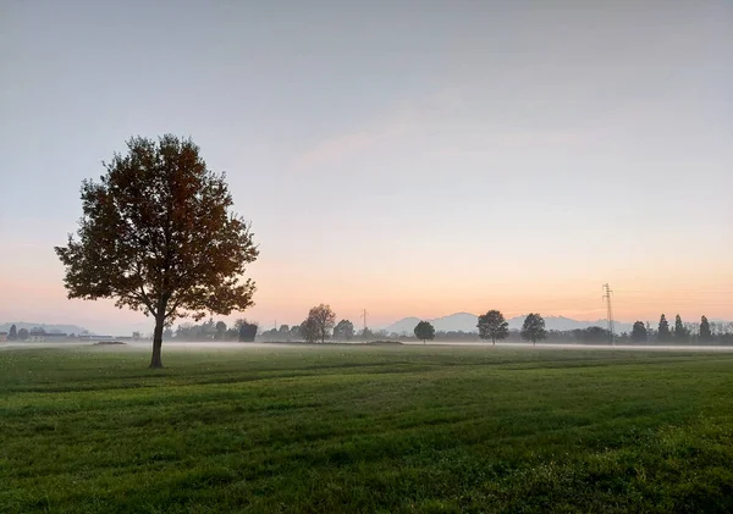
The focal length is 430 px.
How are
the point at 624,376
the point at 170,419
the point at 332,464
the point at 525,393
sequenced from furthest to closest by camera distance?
the point at 624,376 > the point at 525,393 > the point at 170,419 > the point at 332,464

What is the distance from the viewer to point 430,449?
11930mm

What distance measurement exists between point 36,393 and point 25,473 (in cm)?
1408

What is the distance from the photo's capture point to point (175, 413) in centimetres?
1634

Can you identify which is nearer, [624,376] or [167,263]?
[624,376]

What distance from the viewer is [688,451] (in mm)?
11586

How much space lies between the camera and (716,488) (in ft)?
31.4

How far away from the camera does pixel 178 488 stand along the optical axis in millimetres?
9375

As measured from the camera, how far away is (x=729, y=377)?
29188 millimetres

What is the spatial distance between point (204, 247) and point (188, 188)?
17.4 ft

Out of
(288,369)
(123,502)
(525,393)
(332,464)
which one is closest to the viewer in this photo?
(123,502)

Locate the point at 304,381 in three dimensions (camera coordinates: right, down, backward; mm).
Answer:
(-3759, 7592, -26219)

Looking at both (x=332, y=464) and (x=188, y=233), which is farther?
(x=188, y=233)

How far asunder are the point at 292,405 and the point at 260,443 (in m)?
5.30

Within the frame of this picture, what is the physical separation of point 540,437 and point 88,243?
1474 inches

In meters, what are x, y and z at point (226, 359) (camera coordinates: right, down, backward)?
(-16.24, 11.92, -49.97)

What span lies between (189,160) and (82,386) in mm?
20799

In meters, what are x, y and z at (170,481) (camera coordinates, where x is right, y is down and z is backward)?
(-4.39, 5.03, -9.63)

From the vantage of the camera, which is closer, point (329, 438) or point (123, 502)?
point (123, 502)

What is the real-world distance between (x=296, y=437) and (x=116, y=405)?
9.76 metres

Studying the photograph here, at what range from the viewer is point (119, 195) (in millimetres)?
35938

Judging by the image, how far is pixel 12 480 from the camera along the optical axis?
32.4ft

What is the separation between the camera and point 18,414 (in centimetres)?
1639
